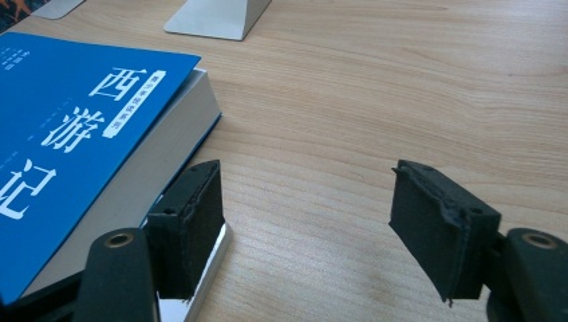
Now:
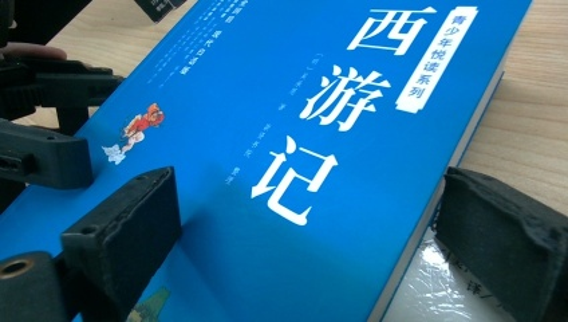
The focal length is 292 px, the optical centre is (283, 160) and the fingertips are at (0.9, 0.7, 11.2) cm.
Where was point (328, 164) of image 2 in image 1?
[50, 175]
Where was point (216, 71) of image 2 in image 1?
out of view
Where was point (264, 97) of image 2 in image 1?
[19, 131]
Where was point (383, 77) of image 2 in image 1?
[102, 115]
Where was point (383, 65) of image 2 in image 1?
[105, 107]
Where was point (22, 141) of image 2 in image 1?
out of view
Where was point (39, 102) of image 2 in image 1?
out of view
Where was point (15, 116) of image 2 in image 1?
out of view
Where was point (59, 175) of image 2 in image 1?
out of view
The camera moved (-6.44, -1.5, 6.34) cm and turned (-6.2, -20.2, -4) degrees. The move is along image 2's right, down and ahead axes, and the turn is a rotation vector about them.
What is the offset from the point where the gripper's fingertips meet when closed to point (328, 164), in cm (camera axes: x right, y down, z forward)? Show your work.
Same point in image 1: (50, 175)
Lens distortion: small
Without the rotation = (50, 175) rotated by (6.2, 20.2, 4) degrees = (186, 133)
Shift in x = 186 - 328 = -142 px
Pixels from centre = 186 - 283 = -97 px
Depth = (focal length * move right - pixels from centre * move ahead) / shift = (292 * (-6.44) - (-97) * 6.34) / (-142) = (-1880.48 - (-614.98)) / (-142) = -1265.5 / (-142) = 8.9 cm
Right of the camera = (x - centre x) * depth / focal length = (328 - 283) * 8.9 / 292 = 1.4 cm
Down from the camera = (y - centre y) * depth / focal length = (164 - 160) * 8.9 / 292 = 0.1 cm
Offset = (right, down, depth) - fingertips = (1.4, 0.1, 8.9) - (0.9, 0.7, 11.2) = (0.5, -0.6, -2.3) cm
Is that point where the fingertips would close? maybe
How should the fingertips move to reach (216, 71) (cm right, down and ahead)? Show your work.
Same point in image 1: out of view, so can't triangulate
Depth ~ 13.4 cm
Right of the camera = (x - centre x) * depth / focal length = (216 - 283) * 13.4 / 292 = -3.1 cm
Down from the camera = (y - centre y) * depth / focal length = (71 - 160) * 13.4 / 292 = -4.1 cm
Offset = (right, down, depth) - fingertips = (-3.1, -4.1, 13.4) - (0.9, 0.7, 11.2) = (-4.0, -4.8, 2.2) cm
Is that point where the fingertips would close? no
